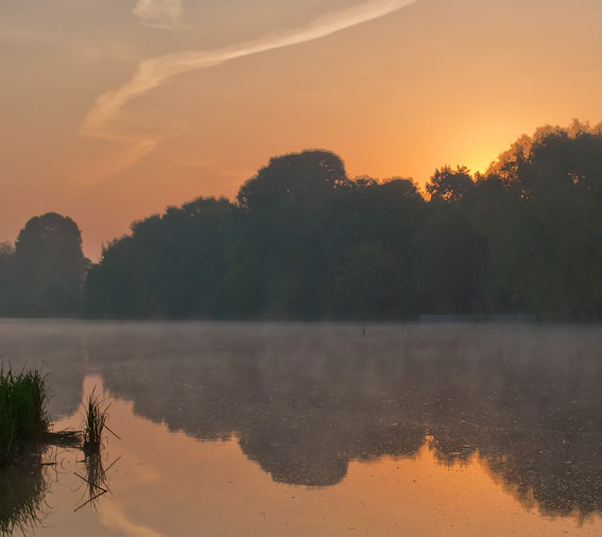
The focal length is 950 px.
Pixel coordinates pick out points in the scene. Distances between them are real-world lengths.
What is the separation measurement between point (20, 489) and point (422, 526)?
4.03 metres

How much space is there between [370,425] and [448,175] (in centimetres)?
6782

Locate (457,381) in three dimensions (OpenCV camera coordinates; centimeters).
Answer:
(331, 240, 2021)

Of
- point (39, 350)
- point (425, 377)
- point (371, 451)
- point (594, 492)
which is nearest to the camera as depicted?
point (594, 492)

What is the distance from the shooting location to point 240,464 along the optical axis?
34.3 feet

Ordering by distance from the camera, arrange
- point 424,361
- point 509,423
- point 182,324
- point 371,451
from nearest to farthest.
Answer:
point 371,451 → point 509,423 → point 424,361 → point 182,324

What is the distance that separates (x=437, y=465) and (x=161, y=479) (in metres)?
2.95

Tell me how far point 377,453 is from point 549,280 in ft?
142

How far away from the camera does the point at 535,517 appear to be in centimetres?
772

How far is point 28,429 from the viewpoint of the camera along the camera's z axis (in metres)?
11.0

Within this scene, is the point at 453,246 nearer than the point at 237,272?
Yes

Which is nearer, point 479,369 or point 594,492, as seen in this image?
point 594,492

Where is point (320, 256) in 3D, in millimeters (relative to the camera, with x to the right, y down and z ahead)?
(1482, -947, 73942)

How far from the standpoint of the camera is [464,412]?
14688 millimetres

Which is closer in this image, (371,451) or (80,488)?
(80,488)

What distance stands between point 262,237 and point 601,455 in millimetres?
68795

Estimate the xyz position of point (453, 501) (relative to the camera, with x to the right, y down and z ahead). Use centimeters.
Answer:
(135, 206, 842)

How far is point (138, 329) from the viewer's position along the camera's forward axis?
2516 inches

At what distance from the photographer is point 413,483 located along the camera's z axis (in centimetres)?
925

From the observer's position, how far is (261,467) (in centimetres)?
1022

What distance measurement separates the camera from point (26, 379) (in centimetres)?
1144

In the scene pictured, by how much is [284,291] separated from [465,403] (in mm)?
59730

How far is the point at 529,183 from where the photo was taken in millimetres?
55755
